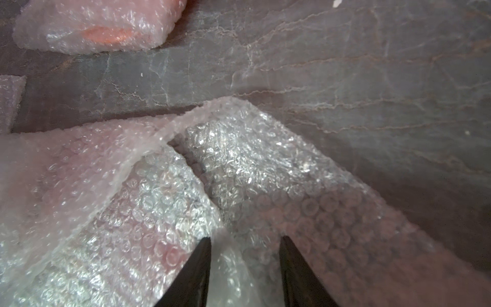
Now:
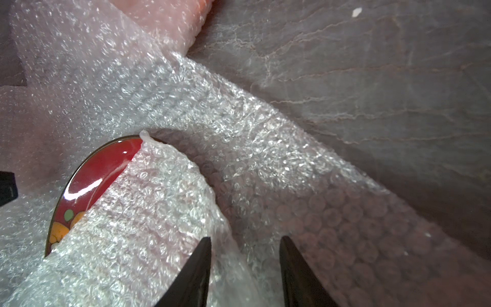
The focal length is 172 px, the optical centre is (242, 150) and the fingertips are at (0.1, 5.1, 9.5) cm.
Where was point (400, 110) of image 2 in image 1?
[376, 100]
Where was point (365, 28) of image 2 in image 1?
[345, 19]
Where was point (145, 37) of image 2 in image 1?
[118, 21]
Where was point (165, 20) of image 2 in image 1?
[141, 2]
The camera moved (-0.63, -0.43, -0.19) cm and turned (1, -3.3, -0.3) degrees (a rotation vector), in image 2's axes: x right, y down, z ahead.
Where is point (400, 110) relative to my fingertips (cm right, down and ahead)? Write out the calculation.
In image 1: (376, 100)
Lens distortion: small
Without the rotation = (376, 100) rotated by (-1, 3.3, 0.3) degrees = (392, 102)
Parallax in x = 392 - 400 = -8 px, too small to triangulate
Depth by eye: about 10.7 cm
Right of the camera: about 9.9 cm
Down from the camera: about -2.3 cm
From the fingertips = (right, down, depth) - fingertips = (9.9, -2.3, 10.7) - (0.1, 5.1, 9.5) = (9.8, -7.4, 1.2) cm
If I closed now, would that point be between the fingertips? no
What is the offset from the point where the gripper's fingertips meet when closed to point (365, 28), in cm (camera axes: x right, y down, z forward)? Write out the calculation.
In image 1: (345, 19)
Lens distortion: small
Without the rotation = (345, 19) rotated by (-1, 3.3, 0.3) degrees = (358, 20)
Parallax in y = 20 - 28 = -8 px, too small to triangulate
Depth by eye: about 12.2 cm
Right of the camera: about 8.8 cm
Down from the camera: about -8.1 cm
From the fingertips = (right, down, depth) - fingertips = (8.8, -8.1, 12.2) - (0.1, 5.1, 9.5) = (8.7, -13.2, 2.7) cm
If I closed now, would that point be between the fingertips? no
